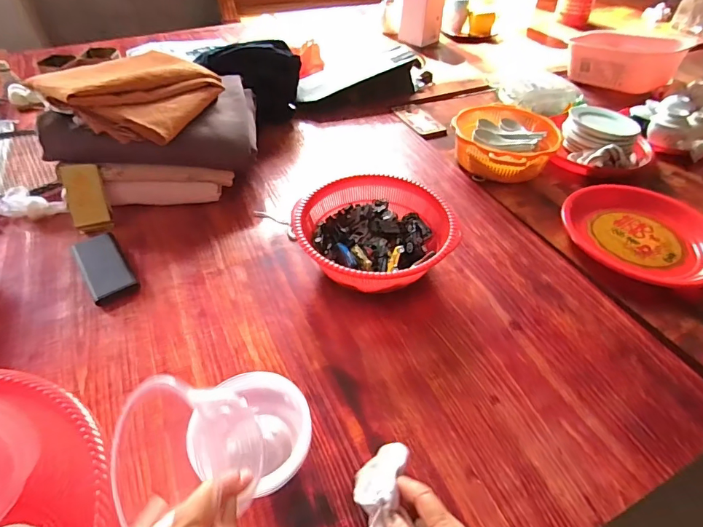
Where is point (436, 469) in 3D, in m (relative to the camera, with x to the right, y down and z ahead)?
(0.093, 0.226, 0.462)

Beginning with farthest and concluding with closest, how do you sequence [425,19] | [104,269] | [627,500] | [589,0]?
1. [589,0]
2. [425,19]
3. [104,269]
4. [627,500]

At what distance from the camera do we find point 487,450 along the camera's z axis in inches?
18.81

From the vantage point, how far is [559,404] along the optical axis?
0.516m

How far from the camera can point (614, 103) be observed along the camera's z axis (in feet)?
3.800

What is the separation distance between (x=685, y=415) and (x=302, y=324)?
1.631 feet

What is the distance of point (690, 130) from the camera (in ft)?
2.990

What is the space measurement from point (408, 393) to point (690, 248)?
22.29 inches

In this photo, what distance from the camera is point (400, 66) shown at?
107.4cm

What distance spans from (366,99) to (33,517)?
38.08 inches

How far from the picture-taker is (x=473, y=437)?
1.602 ft

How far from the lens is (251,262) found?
0.686 m

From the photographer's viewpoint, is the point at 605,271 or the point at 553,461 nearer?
the point at 553,461

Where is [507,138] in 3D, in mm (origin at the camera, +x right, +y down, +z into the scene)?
(325, -260, 877)

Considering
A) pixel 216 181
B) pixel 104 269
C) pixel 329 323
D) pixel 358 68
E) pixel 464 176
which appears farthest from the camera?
pixel 358 68

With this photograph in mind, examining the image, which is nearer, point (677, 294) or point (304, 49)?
point (677, 294)

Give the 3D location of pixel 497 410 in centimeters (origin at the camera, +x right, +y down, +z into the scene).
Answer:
(17.8, 17.9, 51.3)

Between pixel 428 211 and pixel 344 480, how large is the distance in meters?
0.414

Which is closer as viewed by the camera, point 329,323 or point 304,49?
point 329,323

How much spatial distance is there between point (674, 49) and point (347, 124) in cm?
82.0

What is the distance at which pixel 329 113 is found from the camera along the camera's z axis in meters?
1.040

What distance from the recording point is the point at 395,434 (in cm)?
49.1

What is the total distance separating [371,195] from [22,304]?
21.81 inches
